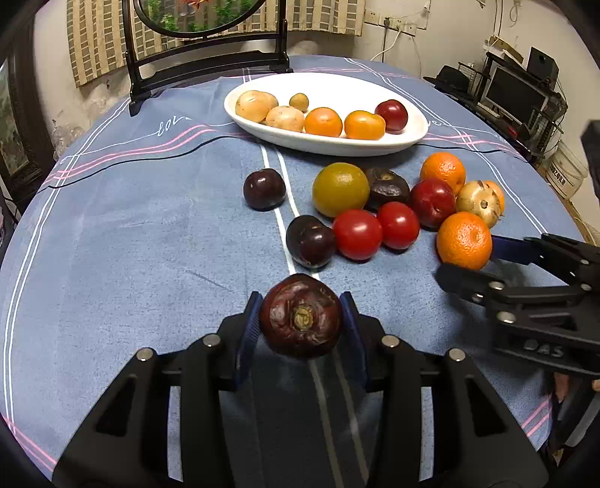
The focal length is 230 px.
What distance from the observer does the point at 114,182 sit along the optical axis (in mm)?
184

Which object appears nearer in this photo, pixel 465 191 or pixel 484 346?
pixel 484 346

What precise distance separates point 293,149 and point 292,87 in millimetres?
191

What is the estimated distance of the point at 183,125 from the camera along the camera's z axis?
23.3 centimetres

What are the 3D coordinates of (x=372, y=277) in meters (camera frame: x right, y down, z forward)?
(0.045, 0.024, 0.138)

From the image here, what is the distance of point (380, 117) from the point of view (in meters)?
0.203

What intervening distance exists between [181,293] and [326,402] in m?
0.103

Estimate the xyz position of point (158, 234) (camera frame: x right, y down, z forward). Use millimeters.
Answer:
(-106, -3, 150)

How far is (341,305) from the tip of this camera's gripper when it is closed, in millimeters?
29

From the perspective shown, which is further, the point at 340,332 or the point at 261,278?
the point at 261,278

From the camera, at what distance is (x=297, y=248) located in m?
0.128

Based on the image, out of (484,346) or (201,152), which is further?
(201,152)

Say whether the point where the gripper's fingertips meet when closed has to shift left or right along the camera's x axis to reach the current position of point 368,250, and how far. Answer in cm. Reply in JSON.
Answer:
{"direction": "right", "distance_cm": 4.1}

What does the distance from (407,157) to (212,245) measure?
0.216 meters

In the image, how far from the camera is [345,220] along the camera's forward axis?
0.134m

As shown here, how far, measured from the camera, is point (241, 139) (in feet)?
0.686

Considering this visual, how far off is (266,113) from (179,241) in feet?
0.514

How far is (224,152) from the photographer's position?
205 millimetres

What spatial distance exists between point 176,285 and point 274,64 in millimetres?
517

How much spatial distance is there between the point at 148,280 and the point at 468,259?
21.1cm

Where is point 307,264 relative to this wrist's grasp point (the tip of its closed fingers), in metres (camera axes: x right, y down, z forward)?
(0.004, -0.020, 0.001)

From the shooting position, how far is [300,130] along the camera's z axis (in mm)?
210

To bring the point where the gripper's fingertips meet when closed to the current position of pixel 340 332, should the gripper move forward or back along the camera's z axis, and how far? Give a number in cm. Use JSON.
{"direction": "back", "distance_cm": 2.6}

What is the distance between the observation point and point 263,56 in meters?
0.397

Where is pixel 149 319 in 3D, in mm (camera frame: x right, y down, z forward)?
(-90, 49, 111)

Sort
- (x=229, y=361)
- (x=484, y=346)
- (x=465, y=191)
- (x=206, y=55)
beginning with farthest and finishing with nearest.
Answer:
(x=206, y=55) > (x=465, y=191) > (x=484, y=346) > (x=229, y=361)

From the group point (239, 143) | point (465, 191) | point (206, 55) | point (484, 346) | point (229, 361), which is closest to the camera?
point (229, 361)
